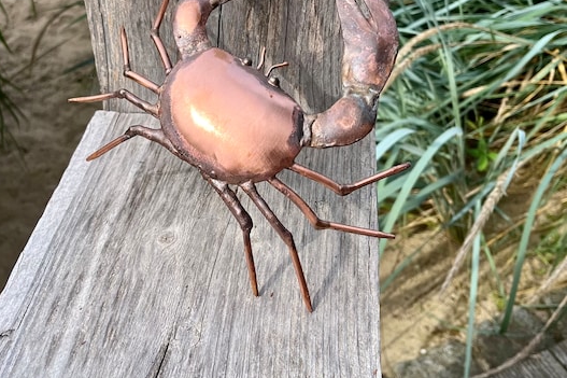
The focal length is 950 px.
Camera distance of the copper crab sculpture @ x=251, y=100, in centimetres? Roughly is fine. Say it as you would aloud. Fifty-four centimetres.
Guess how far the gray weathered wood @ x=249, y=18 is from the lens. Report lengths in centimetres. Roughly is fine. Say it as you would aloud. Sixty-one centimetres.
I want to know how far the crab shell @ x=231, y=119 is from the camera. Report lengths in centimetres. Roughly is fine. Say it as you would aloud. Fifty-four centimetres.
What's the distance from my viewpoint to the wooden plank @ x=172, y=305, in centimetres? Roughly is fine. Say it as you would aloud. Fifty-four centimetres.
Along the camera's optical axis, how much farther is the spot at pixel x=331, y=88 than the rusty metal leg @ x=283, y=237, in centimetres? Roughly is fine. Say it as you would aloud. Nine centimetres.
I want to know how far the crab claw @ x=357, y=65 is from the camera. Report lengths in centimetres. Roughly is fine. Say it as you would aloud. Fifty-five centimetres.
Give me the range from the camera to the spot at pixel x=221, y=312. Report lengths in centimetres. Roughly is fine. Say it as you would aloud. Fifty-three centimetres.
